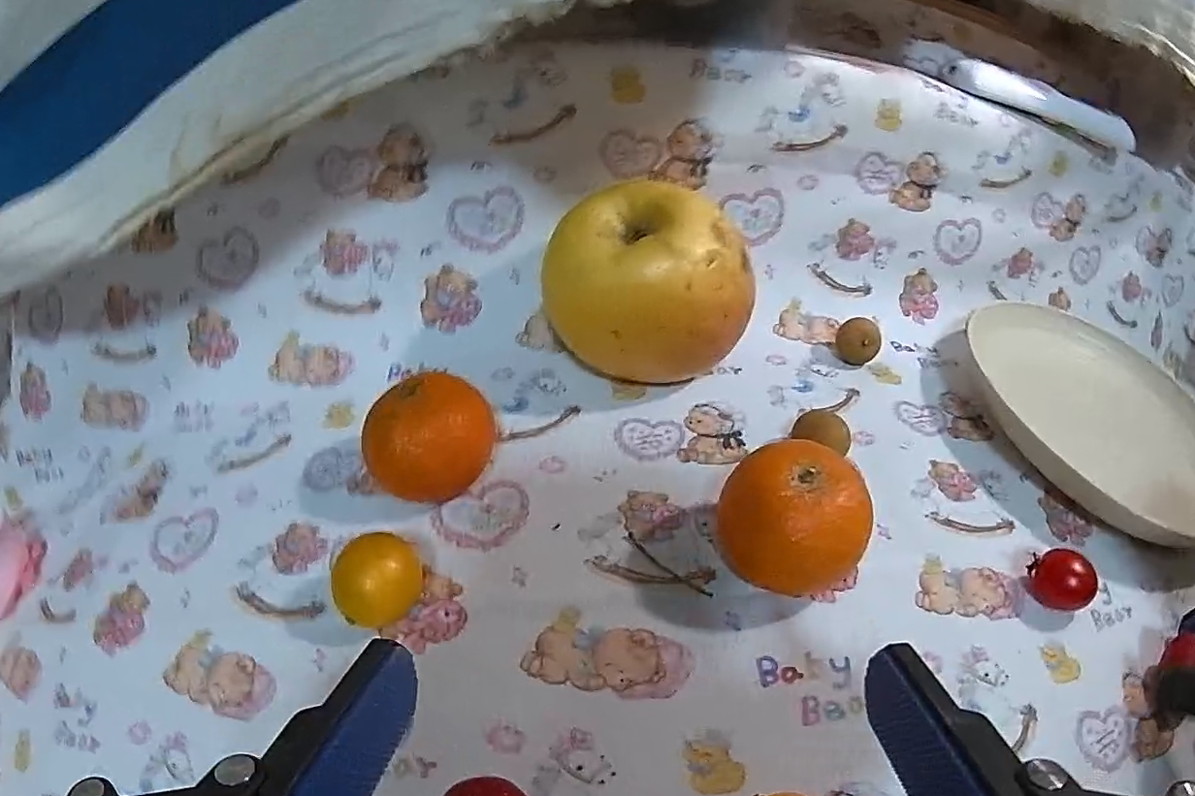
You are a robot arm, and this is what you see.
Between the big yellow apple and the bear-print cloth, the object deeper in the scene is the bear-print cloth.
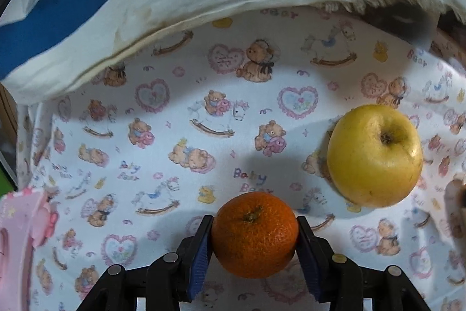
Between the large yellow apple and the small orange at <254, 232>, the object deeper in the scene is the large yellow apple.
